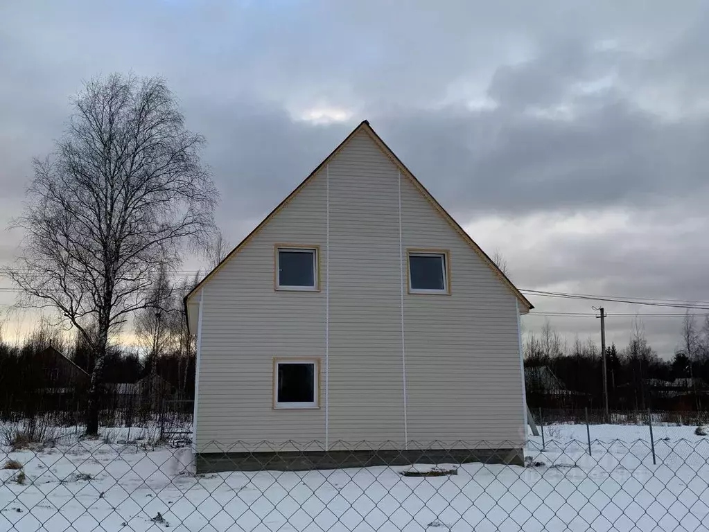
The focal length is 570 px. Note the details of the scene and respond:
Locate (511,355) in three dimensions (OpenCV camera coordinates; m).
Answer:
(3.92, 2.22, 14.14)

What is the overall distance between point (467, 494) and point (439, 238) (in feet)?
21.6

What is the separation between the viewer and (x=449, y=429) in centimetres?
1350

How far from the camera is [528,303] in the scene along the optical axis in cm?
1435

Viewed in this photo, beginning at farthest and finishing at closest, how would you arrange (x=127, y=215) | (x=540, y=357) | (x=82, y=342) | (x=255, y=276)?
1. (x=540, y=357)
2. (x=82, y=342)
3. (x=127, y=215)
4. (x=255, y=276)

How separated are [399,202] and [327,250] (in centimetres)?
228

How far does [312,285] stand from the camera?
1377 centimetres

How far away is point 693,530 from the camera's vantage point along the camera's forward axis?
6.25 metres

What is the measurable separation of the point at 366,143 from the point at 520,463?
8731mm

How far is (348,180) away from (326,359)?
14.8ft

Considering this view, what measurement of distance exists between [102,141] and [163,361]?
24538 millimetres

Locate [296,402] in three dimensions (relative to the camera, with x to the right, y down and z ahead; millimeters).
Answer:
(-1329, 3146, 13117)

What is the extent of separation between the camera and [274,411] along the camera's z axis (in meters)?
12.9

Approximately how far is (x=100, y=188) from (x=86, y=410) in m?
8.00

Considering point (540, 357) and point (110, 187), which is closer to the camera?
point (110, 187)

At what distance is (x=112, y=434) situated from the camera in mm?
18562

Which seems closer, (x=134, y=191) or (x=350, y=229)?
(x=350, y=229)

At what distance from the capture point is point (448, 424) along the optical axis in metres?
13.5

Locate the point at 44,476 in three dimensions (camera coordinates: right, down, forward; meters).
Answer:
(-5.92, 4.02, 10.86)

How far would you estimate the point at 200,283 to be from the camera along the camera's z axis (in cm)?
1309

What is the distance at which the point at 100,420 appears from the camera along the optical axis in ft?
73.7

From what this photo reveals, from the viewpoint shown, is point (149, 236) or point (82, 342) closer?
point (149, 236)

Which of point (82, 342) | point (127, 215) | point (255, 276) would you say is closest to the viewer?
point (255, 276)
